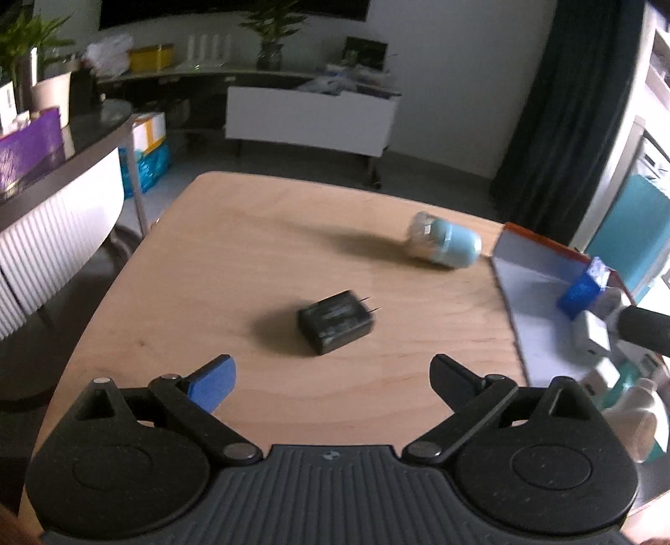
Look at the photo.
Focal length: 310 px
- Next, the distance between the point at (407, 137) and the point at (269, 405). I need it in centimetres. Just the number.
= 157.2
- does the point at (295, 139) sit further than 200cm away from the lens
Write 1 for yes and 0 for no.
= 0
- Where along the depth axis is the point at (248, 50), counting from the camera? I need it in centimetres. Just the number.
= 107.9
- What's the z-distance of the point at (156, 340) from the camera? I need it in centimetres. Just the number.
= 19.3
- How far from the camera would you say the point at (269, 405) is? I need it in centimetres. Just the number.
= 17.8
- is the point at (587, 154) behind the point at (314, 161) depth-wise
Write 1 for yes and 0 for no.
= 0
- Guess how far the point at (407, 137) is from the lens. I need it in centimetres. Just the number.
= 144.1
